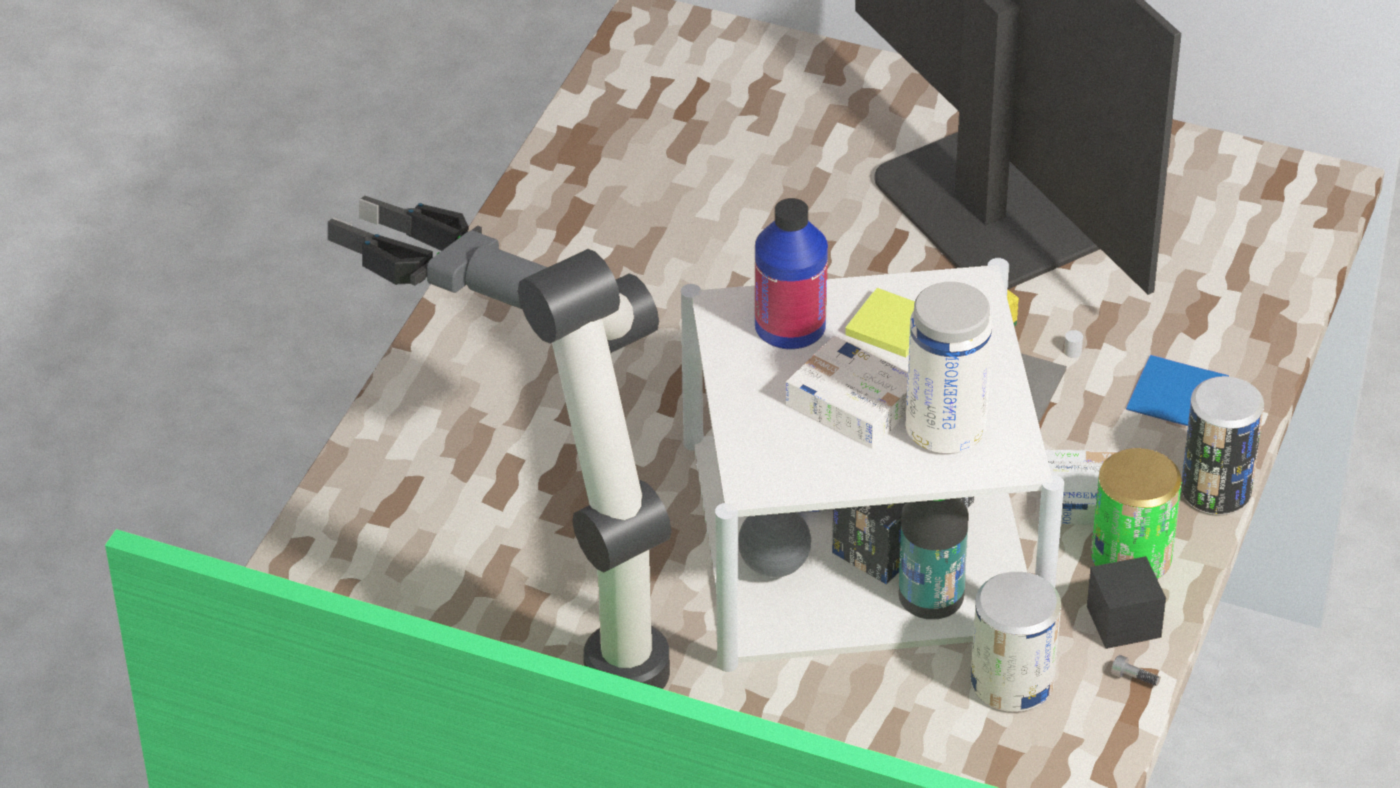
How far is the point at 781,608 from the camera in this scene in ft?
10.782

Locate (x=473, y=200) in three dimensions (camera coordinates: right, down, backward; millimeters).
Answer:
(-296, -253, -4757)

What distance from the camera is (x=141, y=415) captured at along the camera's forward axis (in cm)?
447.7

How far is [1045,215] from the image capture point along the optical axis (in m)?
3.662

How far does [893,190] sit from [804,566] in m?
0.527

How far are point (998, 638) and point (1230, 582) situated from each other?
44.40 inches

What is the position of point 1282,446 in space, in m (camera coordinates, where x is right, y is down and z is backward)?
(0.646, 0.058, -4.036)

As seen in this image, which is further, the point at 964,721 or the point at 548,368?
the point at 548,368

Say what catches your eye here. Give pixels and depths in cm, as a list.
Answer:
- can (1136, 509): 324.0 cm
- jar (948, 367): 308.0 cm

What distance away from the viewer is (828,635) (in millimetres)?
3263

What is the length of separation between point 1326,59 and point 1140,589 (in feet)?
2.300

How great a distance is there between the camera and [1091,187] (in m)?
3.487

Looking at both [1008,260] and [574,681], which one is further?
[1008,260]

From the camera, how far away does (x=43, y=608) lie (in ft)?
13.942

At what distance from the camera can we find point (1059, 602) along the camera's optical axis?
10.349 feet

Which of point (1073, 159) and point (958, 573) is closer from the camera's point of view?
point (958, 573)

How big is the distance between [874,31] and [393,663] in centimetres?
112.0

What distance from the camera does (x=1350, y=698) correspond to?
162.61 inches
